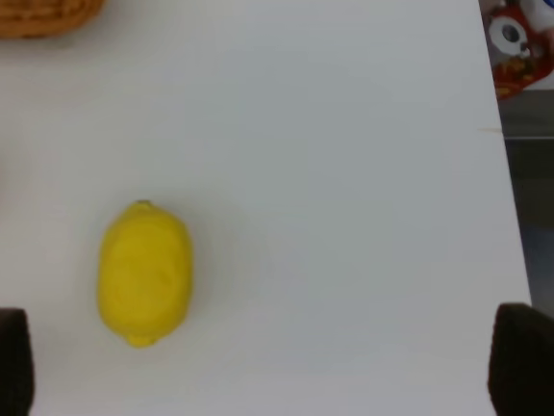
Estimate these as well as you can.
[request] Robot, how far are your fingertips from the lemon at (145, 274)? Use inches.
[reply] 8.9
